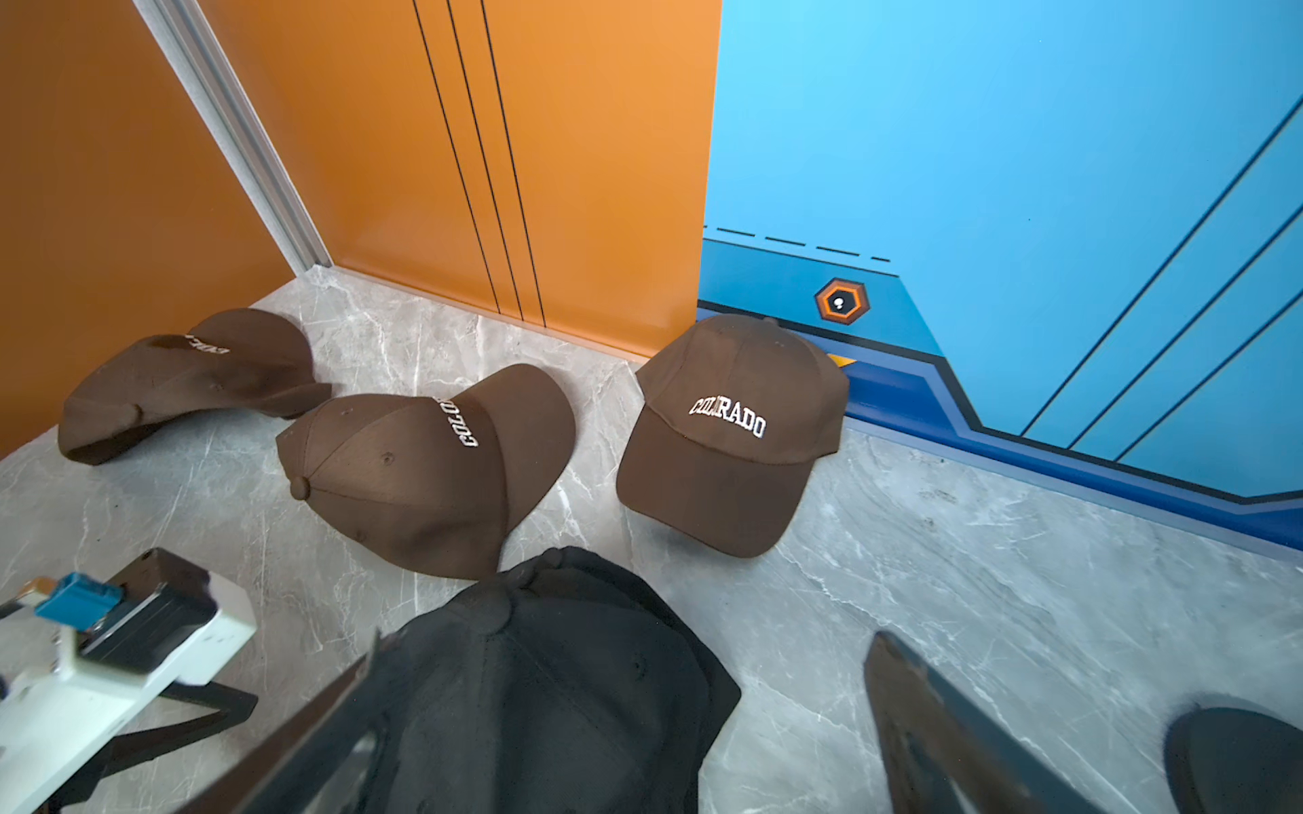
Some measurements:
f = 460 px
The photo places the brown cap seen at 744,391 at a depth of 15 inches.
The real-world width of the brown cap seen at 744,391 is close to 7 inches.
